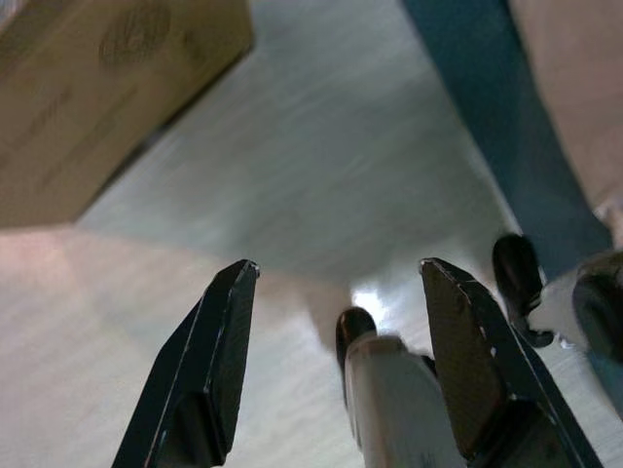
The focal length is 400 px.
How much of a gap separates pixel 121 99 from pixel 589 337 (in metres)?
0.541

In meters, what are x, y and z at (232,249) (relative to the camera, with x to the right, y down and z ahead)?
(-0.131, 0.026, 0.638)

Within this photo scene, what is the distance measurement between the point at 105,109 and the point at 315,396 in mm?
513

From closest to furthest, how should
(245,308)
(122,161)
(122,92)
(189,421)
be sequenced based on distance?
(189,421)
(245,308)
(122,92)
(122,161)

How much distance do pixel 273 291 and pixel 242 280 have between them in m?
0.551

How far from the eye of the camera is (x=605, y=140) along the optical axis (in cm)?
43.6

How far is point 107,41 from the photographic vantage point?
0.367 m

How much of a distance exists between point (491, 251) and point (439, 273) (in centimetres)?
60.2

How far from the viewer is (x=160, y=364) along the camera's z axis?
72 mm

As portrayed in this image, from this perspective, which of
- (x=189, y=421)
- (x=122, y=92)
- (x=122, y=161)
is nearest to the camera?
(x=189, y=421)

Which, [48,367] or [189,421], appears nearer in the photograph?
[189,421]

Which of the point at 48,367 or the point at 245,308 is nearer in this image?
the point at 245,308

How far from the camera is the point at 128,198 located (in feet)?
2.095

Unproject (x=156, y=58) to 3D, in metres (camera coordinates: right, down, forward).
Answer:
(-0.177, -0.196, 0.445)

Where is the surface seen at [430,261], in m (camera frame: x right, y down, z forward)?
(0.033, 0.008, 0.111)

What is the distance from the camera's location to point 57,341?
65.1 cm

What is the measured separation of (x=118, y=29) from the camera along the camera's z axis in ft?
1.197

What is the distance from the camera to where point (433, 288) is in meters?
0.108

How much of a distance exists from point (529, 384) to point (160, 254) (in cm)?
63.6

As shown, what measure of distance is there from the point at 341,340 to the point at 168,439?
1.893 feet

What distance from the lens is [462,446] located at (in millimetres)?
83

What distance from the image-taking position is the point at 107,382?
0.650 m

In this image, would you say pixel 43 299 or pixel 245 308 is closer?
pixel 245 308
